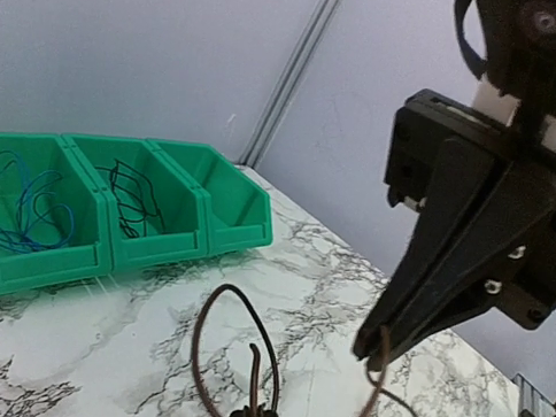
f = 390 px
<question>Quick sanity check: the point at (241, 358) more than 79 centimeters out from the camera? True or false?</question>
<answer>False.</answer>
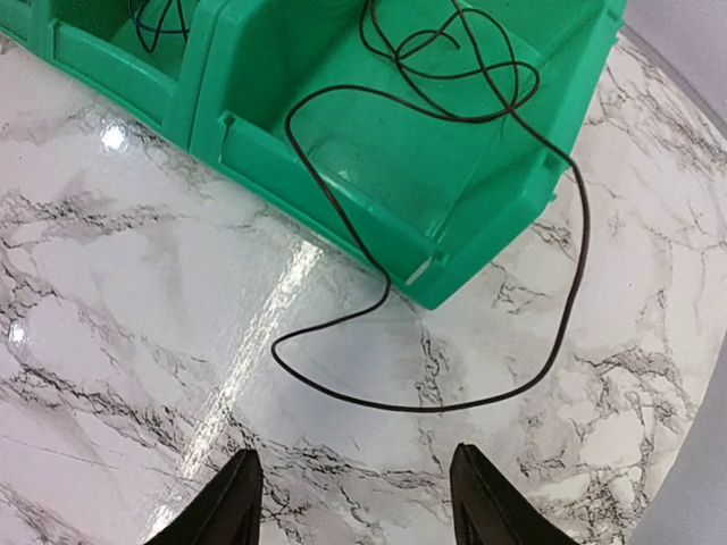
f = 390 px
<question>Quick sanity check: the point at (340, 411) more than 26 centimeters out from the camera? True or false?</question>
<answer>False.</answer>
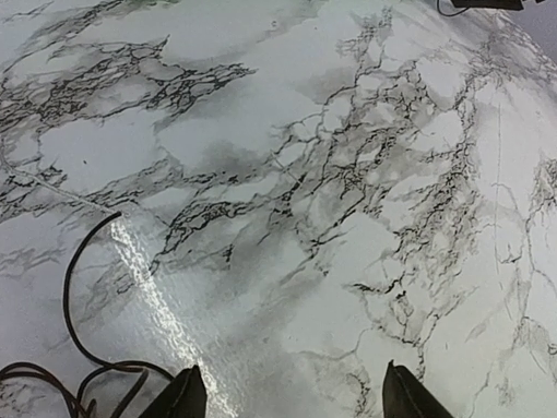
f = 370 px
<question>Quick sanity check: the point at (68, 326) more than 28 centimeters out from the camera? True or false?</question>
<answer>False.</answer>
